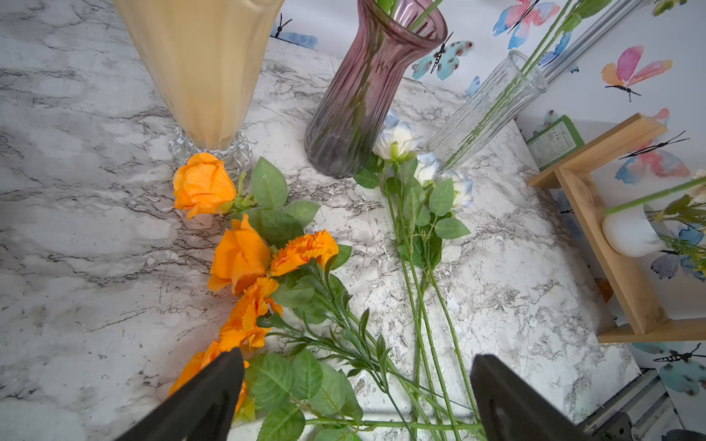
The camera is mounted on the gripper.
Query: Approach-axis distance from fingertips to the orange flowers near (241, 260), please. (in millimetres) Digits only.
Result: 140
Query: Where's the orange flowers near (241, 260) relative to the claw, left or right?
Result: left
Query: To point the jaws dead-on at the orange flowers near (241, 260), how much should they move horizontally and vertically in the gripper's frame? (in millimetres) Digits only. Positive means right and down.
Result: (-113, 51)
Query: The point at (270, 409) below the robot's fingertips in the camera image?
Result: yes
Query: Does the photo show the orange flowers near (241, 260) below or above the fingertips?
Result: above
